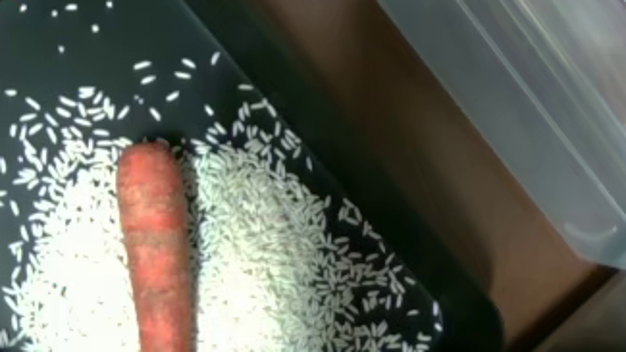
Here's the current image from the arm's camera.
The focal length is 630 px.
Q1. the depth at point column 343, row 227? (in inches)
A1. 11.7in

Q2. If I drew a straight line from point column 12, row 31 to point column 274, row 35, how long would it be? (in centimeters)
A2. 11.1cm

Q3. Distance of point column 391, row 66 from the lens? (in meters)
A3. 0.309m

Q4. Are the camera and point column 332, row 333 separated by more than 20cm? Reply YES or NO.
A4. YES

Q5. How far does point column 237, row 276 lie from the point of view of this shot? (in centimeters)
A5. 28.3cm

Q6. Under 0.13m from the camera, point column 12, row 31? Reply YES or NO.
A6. NO

